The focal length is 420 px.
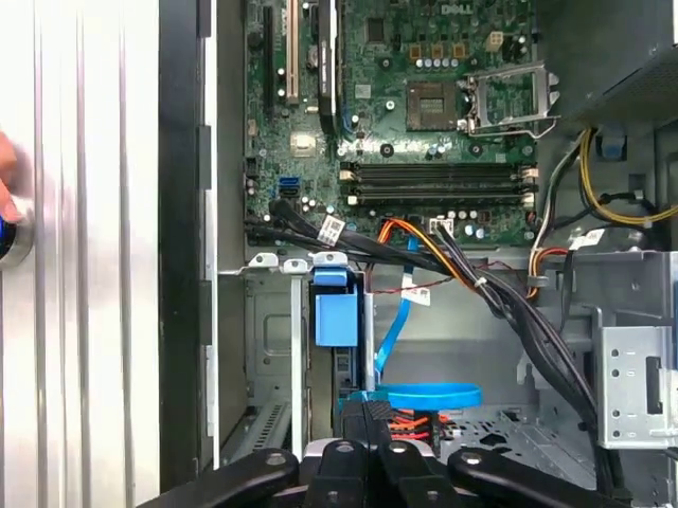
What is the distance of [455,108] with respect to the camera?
1.161 ft

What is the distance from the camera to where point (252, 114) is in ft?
1.180

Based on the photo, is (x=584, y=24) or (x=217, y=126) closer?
(x=217, y=126)

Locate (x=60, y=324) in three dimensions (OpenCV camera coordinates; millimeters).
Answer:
(-253, 60, 382)

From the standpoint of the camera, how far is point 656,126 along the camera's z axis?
13.40 inches

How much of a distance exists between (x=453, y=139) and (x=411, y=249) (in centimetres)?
11.2

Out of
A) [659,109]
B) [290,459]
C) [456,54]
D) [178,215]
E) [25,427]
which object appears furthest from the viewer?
[25,427]

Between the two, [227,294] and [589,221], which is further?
[589,221]

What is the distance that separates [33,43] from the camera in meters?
0.384

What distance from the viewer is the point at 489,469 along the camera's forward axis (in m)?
0.106

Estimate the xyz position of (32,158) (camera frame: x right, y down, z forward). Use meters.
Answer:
(-0.279, -0.092, 0.382)

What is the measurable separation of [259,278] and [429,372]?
171 millimetres

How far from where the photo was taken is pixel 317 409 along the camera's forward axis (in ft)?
0.718

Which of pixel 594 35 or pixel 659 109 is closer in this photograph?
pixel 594 35

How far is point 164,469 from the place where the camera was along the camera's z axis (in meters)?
0.198

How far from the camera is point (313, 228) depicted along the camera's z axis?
29.3 centimetres

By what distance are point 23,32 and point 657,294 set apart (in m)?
0.536

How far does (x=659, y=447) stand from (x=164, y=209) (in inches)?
10.57

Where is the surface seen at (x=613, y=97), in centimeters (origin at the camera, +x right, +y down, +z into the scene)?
(18.6, -10.8, 27.8)

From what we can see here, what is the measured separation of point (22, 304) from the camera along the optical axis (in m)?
0.382

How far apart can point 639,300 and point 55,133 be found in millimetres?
472

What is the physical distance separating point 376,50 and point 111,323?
1.109ft

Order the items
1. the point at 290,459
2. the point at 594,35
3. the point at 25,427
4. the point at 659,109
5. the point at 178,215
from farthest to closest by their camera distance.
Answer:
the point at 25,427 → the point at 659,109 → the point at 594,35 → the point at 178,215 → the point at 290,459
